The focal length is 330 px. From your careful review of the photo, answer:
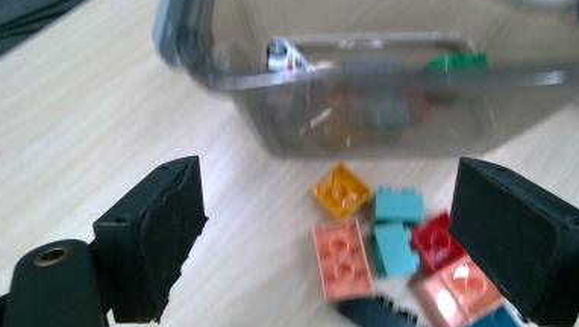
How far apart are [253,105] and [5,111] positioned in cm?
28.3

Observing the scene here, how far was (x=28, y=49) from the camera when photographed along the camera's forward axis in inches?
13.54

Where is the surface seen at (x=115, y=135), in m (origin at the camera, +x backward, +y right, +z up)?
(-0.293, -0.153, 0.025)

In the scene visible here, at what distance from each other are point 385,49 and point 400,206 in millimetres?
162

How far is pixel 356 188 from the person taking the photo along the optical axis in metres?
0.240

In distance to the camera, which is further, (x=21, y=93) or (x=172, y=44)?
(x=21, y=93)

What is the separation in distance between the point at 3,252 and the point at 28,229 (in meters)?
0.022

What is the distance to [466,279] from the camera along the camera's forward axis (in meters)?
0.208

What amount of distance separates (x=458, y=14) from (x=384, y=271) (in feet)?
0.867

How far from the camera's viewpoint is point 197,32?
163mm

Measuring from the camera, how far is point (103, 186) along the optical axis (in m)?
0.275

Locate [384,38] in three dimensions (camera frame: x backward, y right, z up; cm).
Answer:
(-31.0, 9.1, 12.0)

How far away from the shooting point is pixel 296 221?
25.1 cm

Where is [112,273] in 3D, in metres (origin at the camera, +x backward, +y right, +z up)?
(-0.068, -0.036, -0.022)

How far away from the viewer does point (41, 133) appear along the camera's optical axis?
0.987 ft

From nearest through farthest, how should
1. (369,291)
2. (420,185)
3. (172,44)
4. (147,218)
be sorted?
(147,218)
(172,44)
(369,291)
(420,185)

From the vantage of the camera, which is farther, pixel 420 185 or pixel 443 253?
pixel 420 185

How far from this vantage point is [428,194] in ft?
0.823

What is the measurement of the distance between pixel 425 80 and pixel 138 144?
24.2 centimetres

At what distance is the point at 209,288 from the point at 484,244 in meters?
0.200

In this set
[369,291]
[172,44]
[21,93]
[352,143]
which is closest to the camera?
[172,44]

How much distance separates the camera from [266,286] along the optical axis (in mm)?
235

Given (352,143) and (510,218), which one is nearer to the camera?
(510,218)
